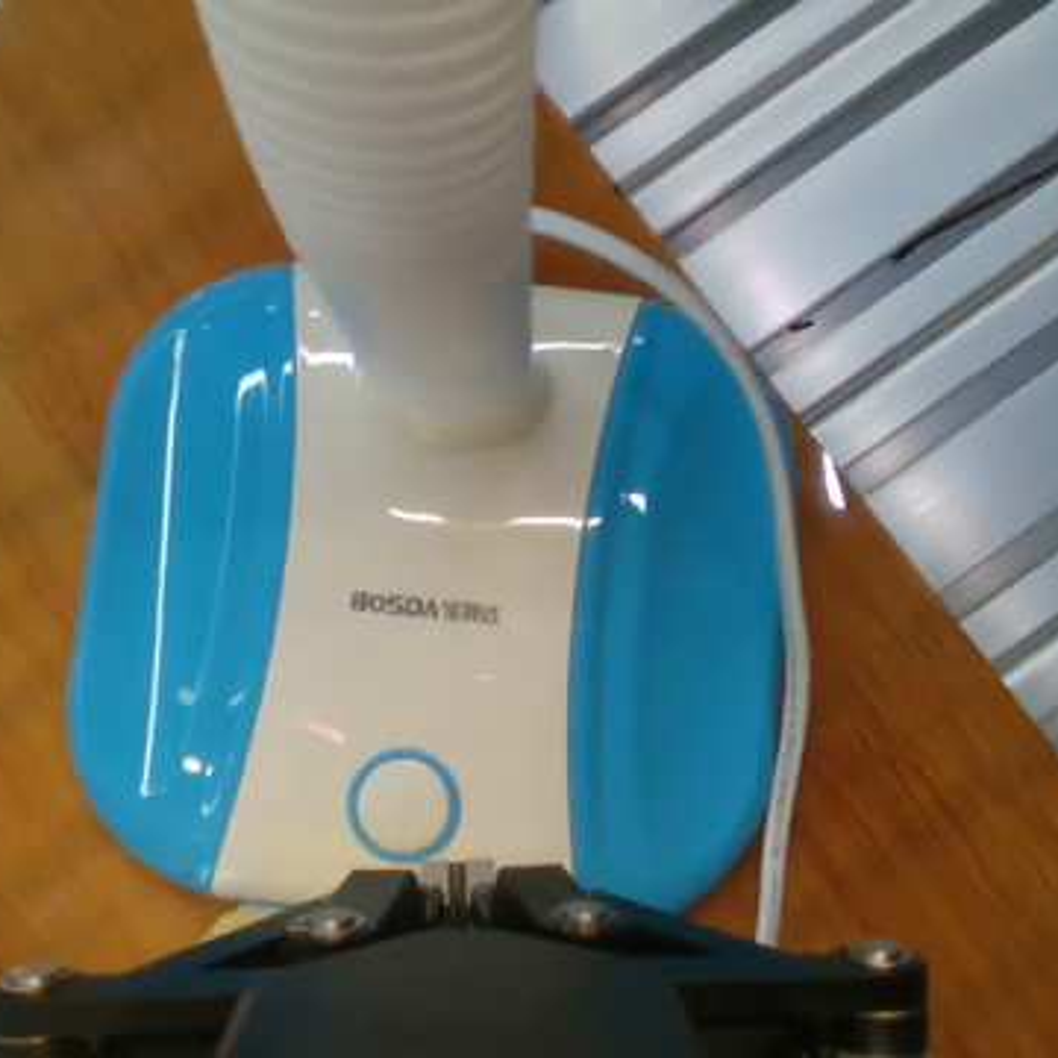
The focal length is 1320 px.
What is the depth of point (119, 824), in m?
0.32
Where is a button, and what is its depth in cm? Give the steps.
Pixel: (404, 797)
Endpoints: (351, 806), (456, 806)
Size in the image = 456 - 351 = 105 px
True size ≈ 2.5 cm
Depth = focal length × true size / size in the image = 1320 × 2.5 / 105 = 31.4 cm
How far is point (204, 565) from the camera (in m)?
0.32
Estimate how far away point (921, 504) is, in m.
0.35
